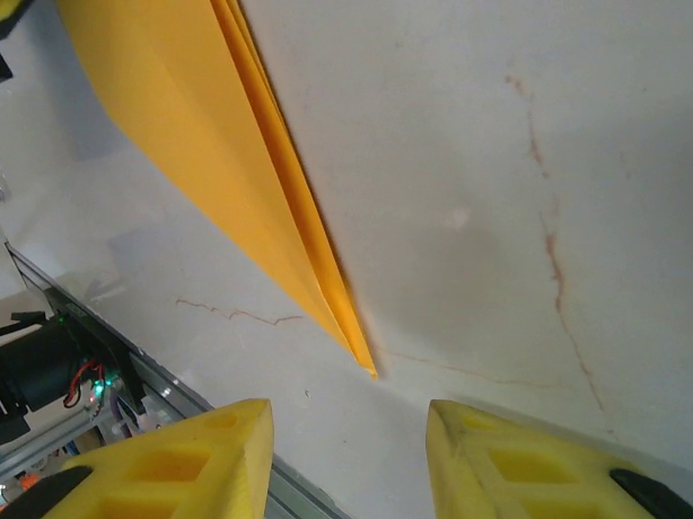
Point 588,304 or point 199,348, farther from camera?
=> point 199,348
How far from the camera would you say point 575,367 is?
=> about 0.07m
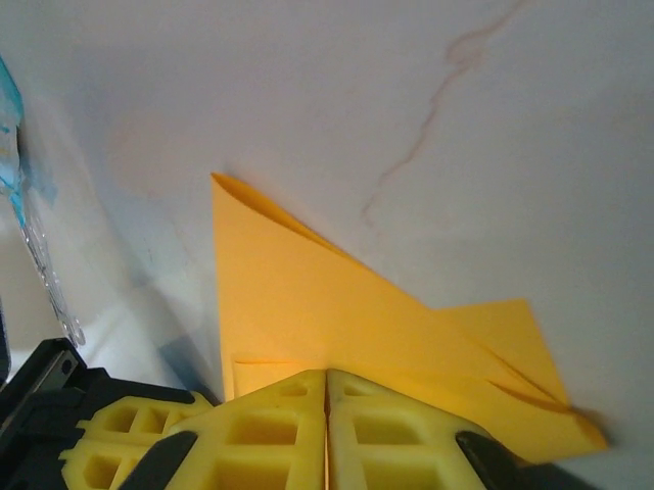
Point 618,141 or point 483,379, farther from camera?
=> point 483,379
How far from the camera would you say point 481,438 is?
=> about 0.06m
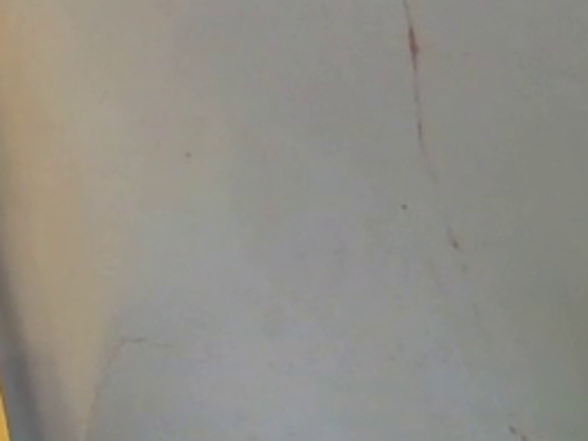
Point 93,147 or point 510,61, farther from camera?
=> point 93,147
How far from the camera would you say point 370,16 is?
=> about 0.10m
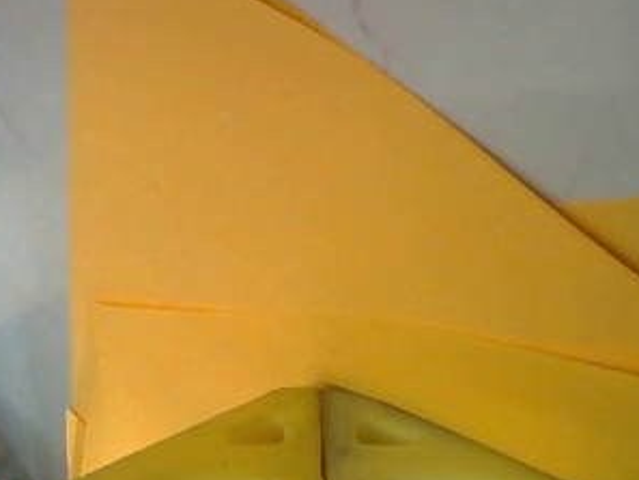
Point 616,429 or point 175,272, farther from camera?
=> point 175,272
How far from the camera would you say point 313,20 is?
=> about 0.07m
